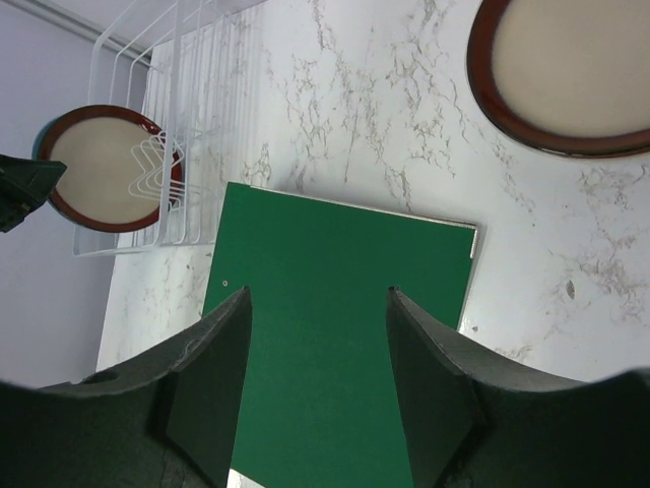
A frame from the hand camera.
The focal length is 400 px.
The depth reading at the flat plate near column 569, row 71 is twenty-nine centimetres.
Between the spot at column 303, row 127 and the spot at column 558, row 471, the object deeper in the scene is the spot at column 303, row 127.
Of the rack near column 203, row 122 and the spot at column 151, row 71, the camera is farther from the spot at column 151, row 71.
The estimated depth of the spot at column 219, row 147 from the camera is sixty-three centimetres.
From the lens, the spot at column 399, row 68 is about forty-two centimetres away.
